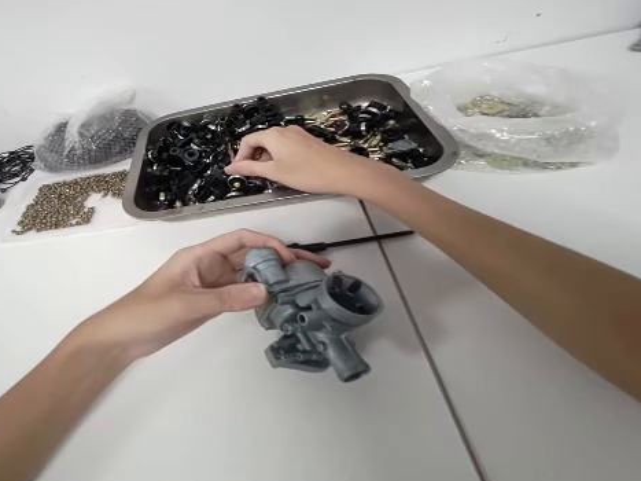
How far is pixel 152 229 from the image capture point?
43.0 centimetres

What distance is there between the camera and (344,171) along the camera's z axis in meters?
0.331

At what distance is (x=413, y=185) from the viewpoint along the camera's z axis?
1.083 feet

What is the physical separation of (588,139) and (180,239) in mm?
366

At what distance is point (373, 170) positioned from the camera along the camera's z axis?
332mm

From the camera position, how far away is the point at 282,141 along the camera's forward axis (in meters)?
0.344

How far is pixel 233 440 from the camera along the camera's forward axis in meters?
0.316

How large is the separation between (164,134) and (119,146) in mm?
60

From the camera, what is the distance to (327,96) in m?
0.512

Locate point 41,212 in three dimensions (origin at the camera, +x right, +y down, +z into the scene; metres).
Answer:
(-0.322, -0.032, 0.456)

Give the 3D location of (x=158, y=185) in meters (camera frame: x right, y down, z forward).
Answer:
(-0.165, -0.067, 0.422)

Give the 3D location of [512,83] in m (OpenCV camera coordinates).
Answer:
(0.192, -0.204, 0.437)

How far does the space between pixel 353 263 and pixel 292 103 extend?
0.927 ft

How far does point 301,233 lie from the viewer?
387 millimetres

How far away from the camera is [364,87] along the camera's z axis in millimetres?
486
